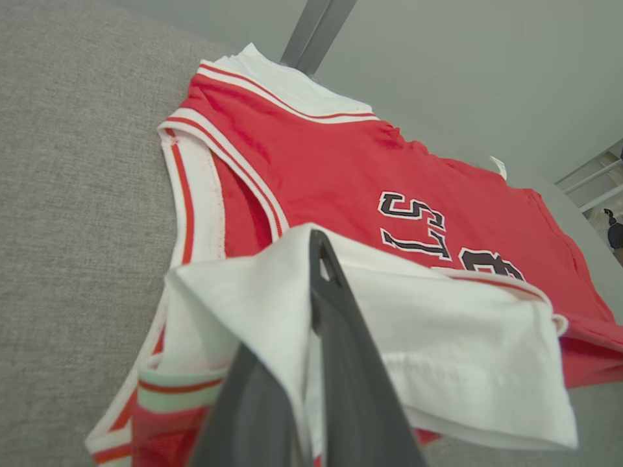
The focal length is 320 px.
is the camera less than 5 centimeters away from pixel (121, 209)
Reply YES or NO.

NO.

Depth of pixel (377, 65) from the viewer in centimetres? Use a full sentence.

Seen from the camera, pixel (377, 65) lies at a depth of 62 centimeters.

Distance between pixel (121, 209) and pixel (377, 65) please
Use centimetres. Use a full sentence.

Going straight from pixel (121, 209) to pixel (377, 65) covers 62 centimeters.

How far does pixel (53, 131) lie from the point of view of this shot in centimetres? Use a full sentence.

From where the picture was taken, pixel (53, 131) is about 14 centimeters away.

